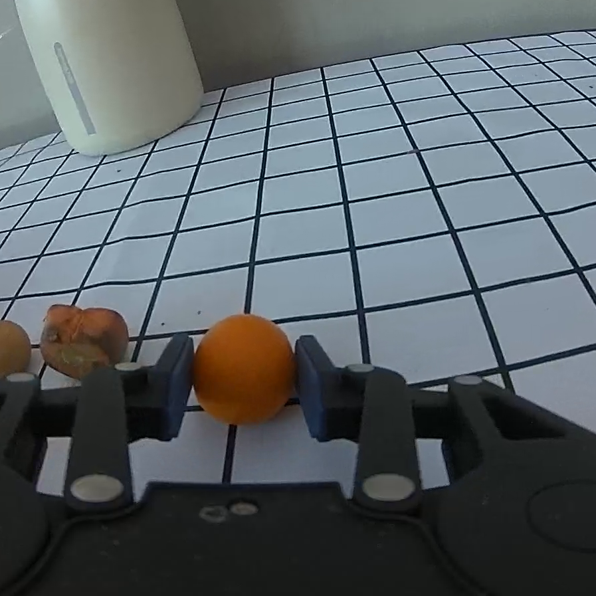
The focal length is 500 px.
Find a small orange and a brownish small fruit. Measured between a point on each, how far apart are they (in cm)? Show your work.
Small orange: at (243, 361), depth ≈ 13.2 cm
Brownish small fruit: at (81, 341), depth ≈ 17.9 cm
Offset across the image ≈ 6.3 cm
Depth offset = 17.9 - 13.2 = 4.7 cm
Straight-line distance = √(offset across the image² + depth offset²) = √(6.3² + 4.7²) = 7.9 cm
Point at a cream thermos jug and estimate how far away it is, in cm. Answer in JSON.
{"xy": [96, 2], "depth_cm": 33.6}
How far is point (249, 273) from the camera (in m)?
0.231
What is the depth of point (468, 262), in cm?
19.7
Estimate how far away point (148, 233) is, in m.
0.284
